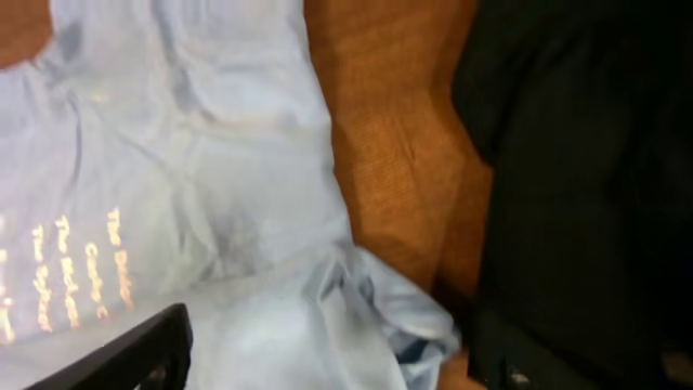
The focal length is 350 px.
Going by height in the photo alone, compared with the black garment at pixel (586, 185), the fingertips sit lower.
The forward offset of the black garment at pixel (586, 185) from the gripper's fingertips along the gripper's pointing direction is 2.4 inches.
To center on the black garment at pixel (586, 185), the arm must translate right.
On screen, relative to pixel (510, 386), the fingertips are higher.
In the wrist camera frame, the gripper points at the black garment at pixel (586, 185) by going up.
